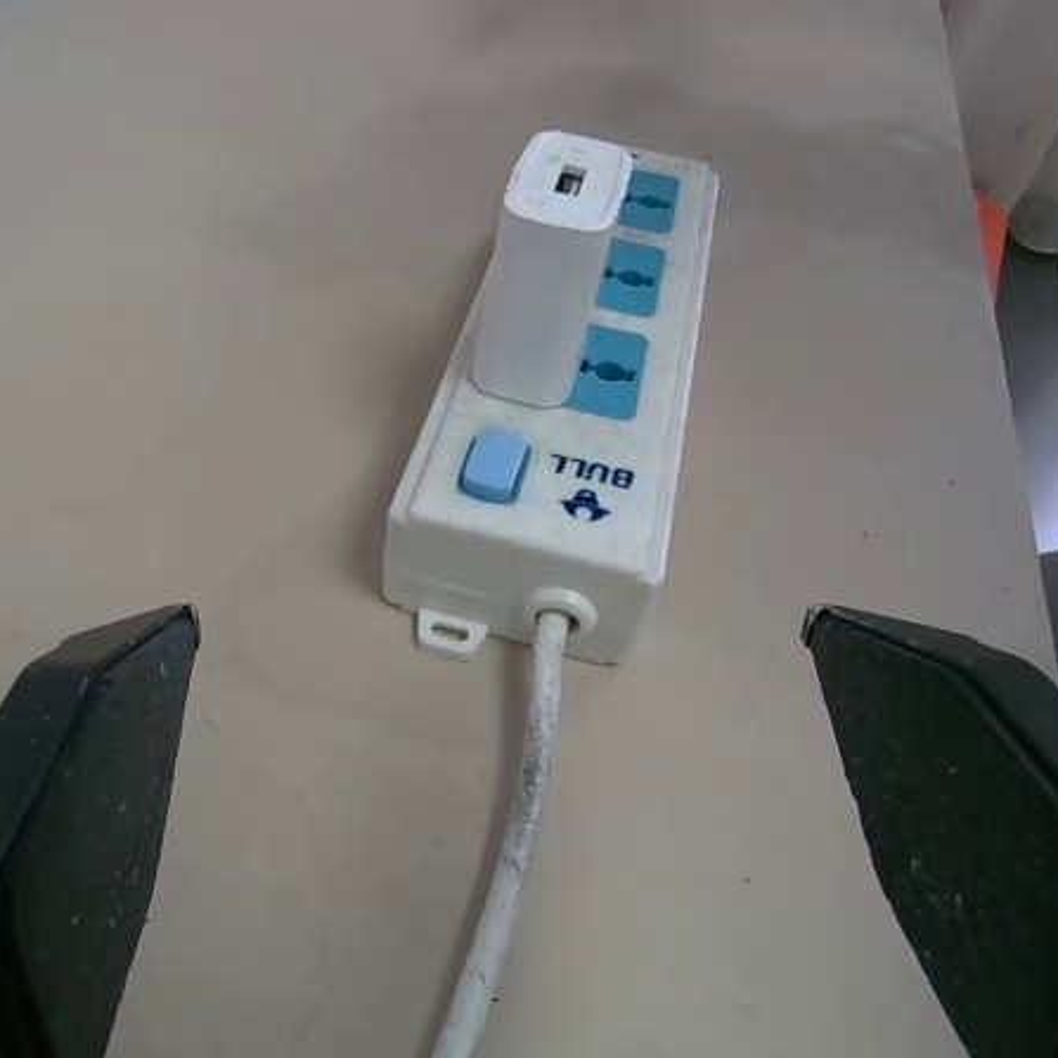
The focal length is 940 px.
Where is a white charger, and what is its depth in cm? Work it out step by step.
Position in the image: (552, 263)
Edges: (509, 398), (580, 137)
Span in pixels = sqrt((580 - 509)^2 + (398 - 137)^2) = 270 px
True span: about 5.5 cm
Depth = focal length * true span / span in pixels = 940 * 5.5 / 270 = 19.1 cm
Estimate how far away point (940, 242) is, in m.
0.324
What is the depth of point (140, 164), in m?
0.318
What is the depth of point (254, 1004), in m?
0.165
